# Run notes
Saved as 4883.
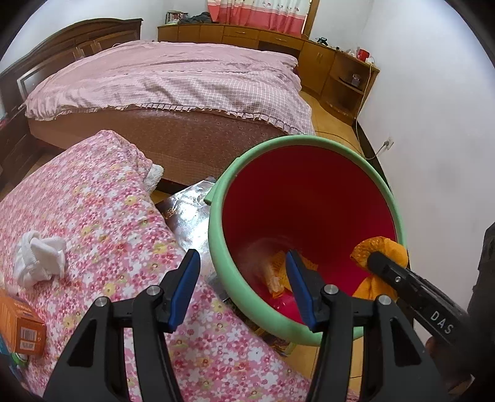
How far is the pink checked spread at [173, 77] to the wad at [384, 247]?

roughly 752 millimeters

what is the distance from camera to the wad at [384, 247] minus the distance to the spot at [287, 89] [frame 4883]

roughly -420 millimeters

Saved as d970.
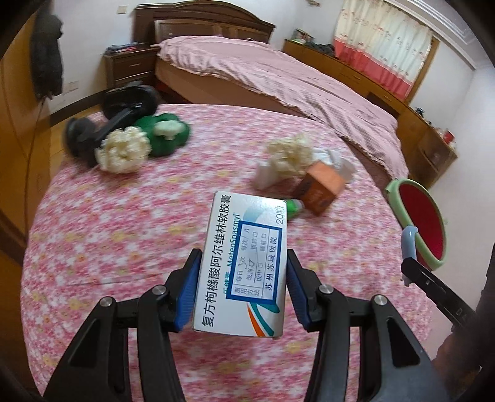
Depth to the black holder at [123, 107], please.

roughly 228 millimeters

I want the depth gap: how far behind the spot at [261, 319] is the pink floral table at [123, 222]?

roughly 76 millimeters

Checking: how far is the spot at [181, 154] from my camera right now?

roughly 243 millimeters

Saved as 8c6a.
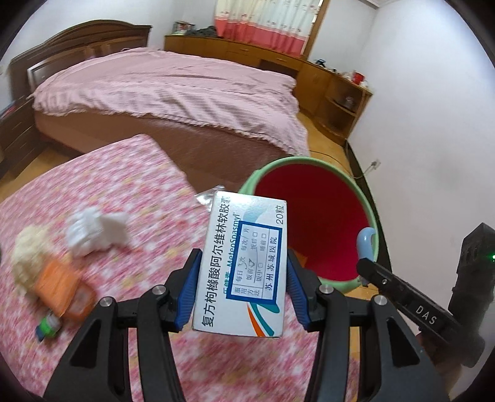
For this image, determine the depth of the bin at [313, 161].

roughly 335 millimeters

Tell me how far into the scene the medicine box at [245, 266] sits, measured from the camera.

roughly 102 millimeters

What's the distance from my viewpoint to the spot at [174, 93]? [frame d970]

roughly 1239 millimeters

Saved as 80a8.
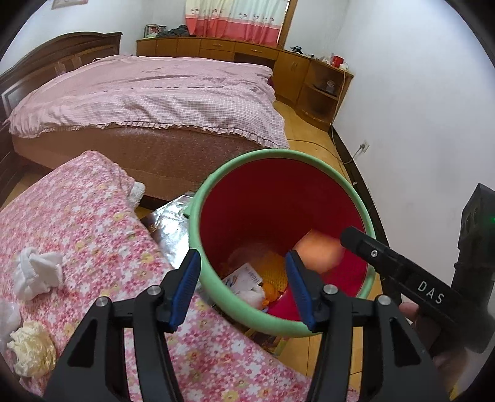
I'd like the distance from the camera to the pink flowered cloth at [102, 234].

roughly 160 millimeters

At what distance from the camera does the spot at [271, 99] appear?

roughly 902 millimeters

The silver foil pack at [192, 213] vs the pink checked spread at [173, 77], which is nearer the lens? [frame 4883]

the silver foil pack

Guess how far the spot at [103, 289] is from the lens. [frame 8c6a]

roughly 141 millimeters

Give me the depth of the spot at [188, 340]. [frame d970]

roughly 119 millimeters

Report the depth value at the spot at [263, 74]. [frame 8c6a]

roughly 1381 millimeters

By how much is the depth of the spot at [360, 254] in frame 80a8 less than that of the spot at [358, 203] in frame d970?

143 millimeters

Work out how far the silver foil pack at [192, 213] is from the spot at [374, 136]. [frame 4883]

roughly 1707 millimeters

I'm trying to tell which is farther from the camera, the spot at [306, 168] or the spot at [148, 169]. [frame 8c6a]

the spot at [306, 168]

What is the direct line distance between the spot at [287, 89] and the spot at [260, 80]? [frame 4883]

roughly 100 millimeters

